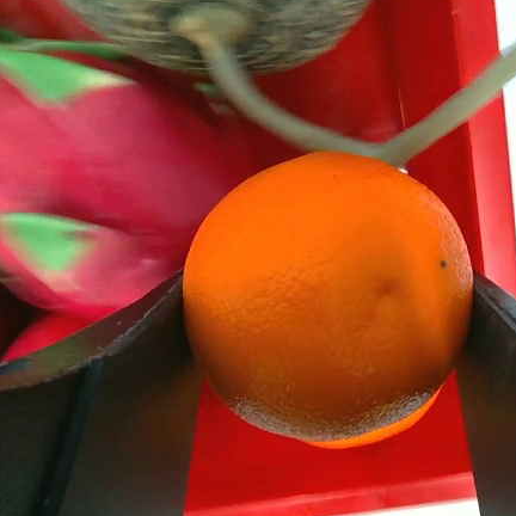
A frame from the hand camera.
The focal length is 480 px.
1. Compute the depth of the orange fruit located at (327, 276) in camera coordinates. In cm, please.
~10.2 centimeters
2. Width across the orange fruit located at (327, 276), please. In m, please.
~0.072 meters
